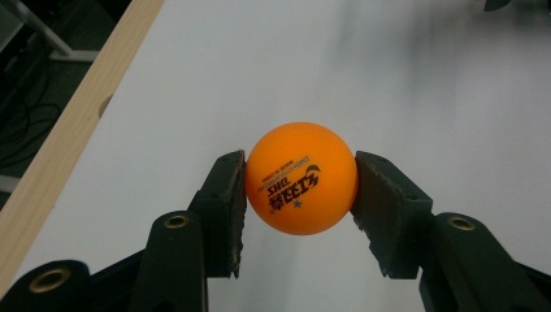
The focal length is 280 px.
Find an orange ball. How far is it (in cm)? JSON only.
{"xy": [302, 178], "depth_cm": 7.7}
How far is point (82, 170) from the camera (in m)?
0.329
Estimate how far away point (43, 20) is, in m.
1.719
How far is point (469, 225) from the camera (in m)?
0.063
